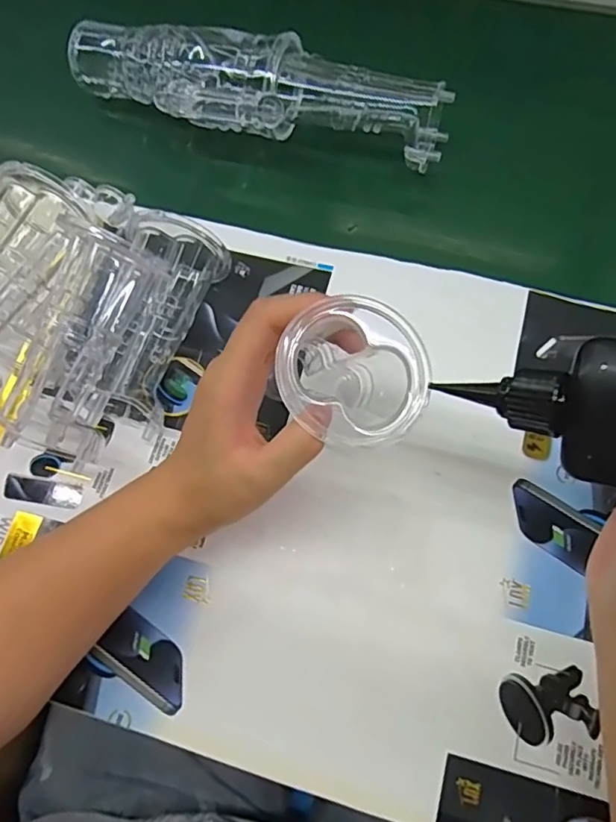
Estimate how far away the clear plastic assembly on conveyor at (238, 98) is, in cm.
43.5
